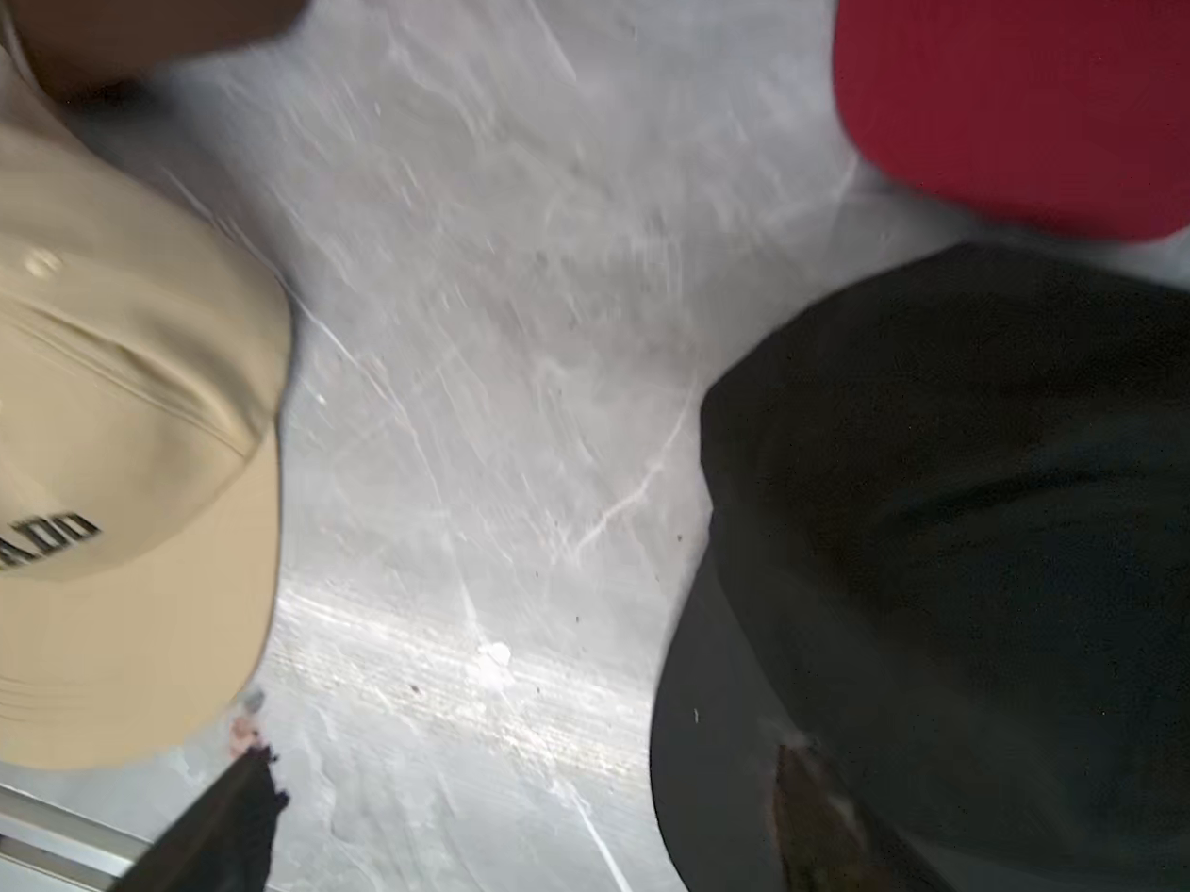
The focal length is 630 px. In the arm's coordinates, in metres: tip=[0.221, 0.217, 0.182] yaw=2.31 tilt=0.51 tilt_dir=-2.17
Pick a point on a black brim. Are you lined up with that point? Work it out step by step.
Black brim: pixel (719, 752)
Going straight down, the gripper lands at: (584, 566)
Gap right in the image ≈ 0.053 m
Gap up in the image ≈ -0.062 m
Image right, in the arm's axes = (cos(yaw), sin(yaw)) = (cos(2.31), sin(2.31)) = (-0.674, 0.739)
Image up, in the arm's axes = (-sin(yaw), cos(yaw)) = (-0.739, -0.674)
Move = gap right × image right + gap up × image up = 0.053 × (-0.674, 0.739) + (-0.062) × (-0.739, -0.674) = (0.010, 0.081) m
Target = tip + move = (0.221, 0.217) + (0.010, 0.081) = (0.231, 0.298) m
Length of the move = √(0.010² + 0.081²) = 0.082 m
Lined up (within 0.02 m)? 0.082 ≥ 0.02, so no
